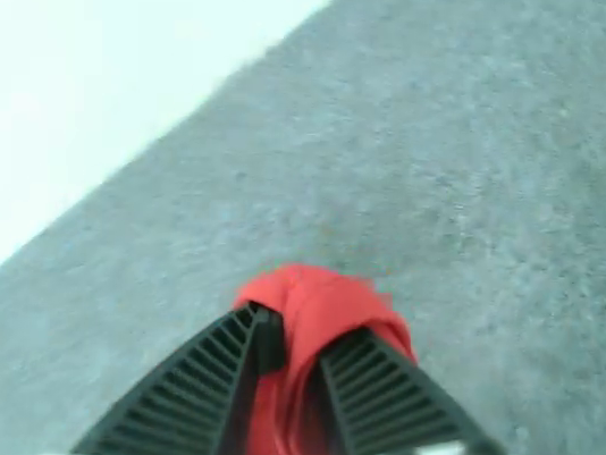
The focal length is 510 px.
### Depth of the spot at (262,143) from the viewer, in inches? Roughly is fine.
17in.

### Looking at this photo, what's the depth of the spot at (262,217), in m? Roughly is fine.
0.40m.

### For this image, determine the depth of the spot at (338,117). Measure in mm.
442mm.

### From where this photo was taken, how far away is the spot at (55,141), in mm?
416mm.

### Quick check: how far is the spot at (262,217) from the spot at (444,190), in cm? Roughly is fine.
14cm.

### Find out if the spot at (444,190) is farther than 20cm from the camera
Yes.

